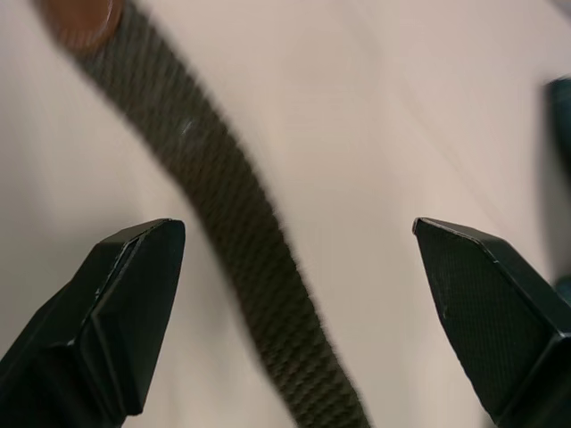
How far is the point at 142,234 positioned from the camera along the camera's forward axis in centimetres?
7.6

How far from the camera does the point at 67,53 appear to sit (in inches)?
5.28

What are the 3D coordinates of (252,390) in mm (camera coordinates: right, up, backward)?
(-12, -67, -132)

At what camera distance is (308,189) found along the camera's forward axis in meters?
0.155

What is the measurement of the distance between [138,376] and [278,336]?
0.251 feet

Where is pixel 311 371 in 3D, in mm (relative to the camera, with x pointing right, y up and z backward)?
(10, -62, -137)

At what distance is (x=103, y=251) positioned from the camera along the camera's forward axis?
0.225 ft

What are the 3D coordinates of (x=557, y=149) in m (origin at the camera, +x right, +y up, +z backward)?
(0.166, 0.039, -0.211)

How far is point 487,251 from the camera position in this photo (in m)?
0.070

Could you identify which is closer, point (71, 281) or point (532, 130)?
point (71, 281)

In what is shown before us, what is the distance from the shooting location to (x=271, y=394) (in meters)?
0.134

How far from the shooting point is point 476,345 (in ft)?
0.238

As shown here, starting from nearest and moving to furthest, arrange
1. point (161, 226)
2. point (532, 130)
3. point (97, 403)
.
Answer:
point (97, 403) → point (161, 226) → point (532, 130)

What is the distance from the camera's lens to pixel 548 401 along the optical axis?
0.193 ft

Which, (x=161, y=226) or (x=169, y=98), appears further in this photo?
(x=169, y=98)

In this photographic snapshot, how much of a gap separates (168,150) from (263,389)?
10.1 cm

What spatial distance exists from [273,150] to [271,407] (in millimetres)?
104

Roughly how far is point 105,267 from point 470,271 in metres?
0.074

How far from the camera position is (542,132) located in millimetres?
210

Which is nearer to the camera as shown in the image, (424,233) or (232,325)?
(424,233)

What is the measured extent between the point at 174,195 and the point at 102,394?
0.294ft

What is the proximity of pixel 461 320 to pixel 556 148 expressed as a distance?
0.194m

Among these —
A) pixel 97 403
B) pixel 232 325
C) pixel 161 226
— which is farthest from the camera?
pixel 232 325
